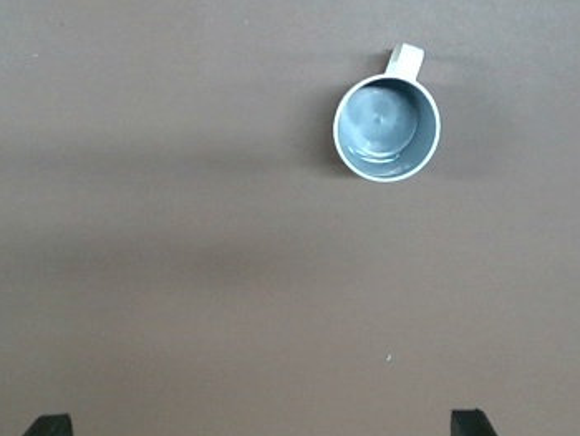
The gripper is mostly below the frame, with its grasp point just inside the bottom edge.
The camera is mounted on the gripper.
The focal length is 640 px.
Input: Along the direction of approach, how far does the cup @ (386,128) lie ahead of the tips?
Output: 425 millimetres from the fingertips.
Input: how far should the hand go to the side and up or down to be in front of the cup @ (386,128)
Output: 86 millimetres to the right and 65 millimetres up.
